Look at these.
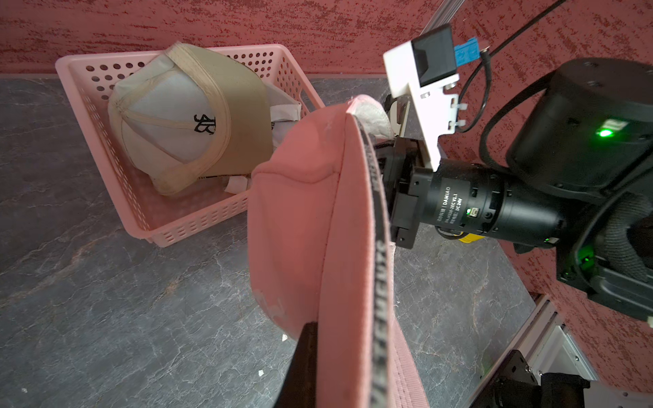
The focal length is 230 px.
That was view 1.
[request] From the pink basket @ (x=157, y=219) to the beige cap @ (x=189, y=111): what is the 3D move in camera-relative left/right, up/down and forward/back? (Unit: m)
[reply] 0.014 m to the right; 0.165 m up; 0.054 m forward
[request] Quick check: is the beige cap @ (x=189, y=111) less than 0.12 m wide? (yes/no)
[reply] no
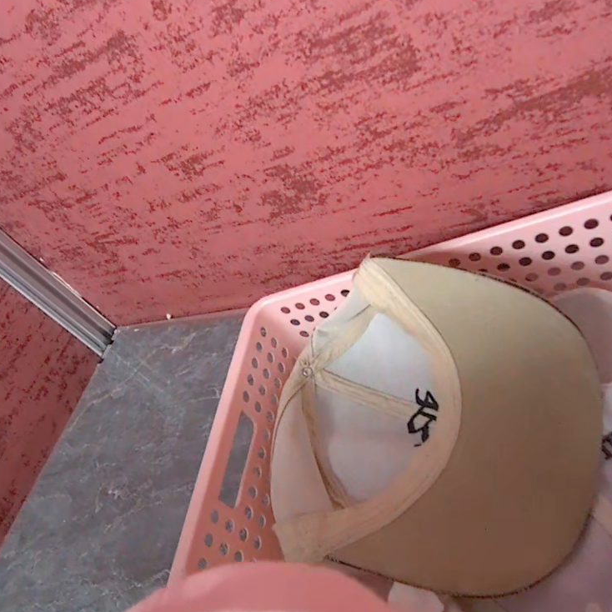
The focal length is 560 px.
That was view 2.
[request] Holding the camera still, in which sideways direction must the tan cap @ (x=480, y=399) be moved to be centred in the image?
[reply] left
